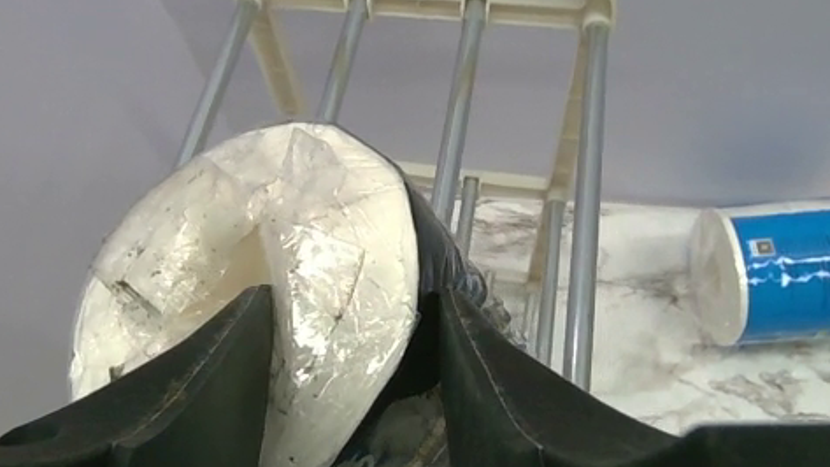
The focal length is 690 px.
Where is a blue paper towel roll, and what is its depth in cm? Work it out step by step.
Position in the image: (781, 271)
Opposite edges: (783, 204), (795, 337)
Apparent size = √((795 - 783)² + (337 - 204)²) = 134 px
True size ≈ 10.2 cm
Depth = focal length · true size / apparent size = 690 · 10.2 / 134 = 52.5 cm
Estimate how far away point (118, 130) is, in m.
0.470
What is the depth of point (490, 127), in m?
0.599
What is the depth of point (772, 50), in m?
0.476
